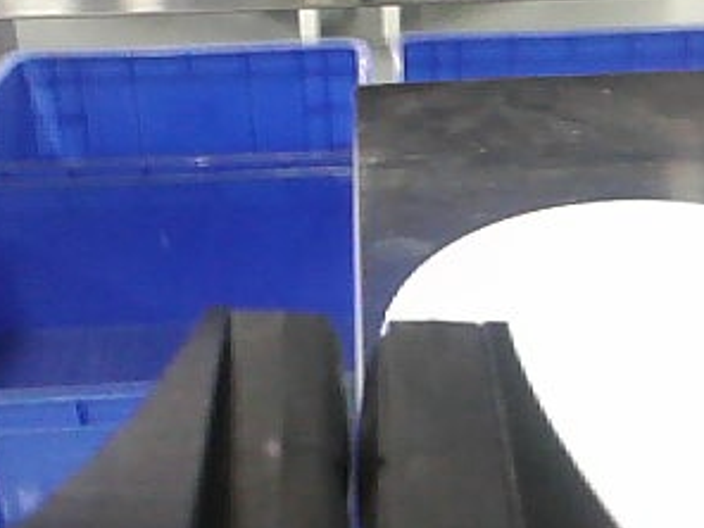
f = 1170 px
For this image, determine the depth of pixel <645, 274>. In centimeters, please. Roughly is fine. About 42 cm from the camera.
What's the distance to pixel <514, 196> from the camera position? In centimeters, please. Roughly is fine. Maybe 50 cm.
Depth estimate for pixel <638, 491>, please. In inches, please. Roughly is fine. Somewhere near 13 in.
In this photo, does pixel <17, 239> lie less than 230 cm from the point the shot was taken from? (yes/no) yes
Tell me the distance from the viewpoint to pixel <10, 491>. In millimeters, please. Pixel <10, 491> sits about 858 mm away.
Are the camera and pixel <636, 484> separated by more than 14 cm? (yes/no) yes
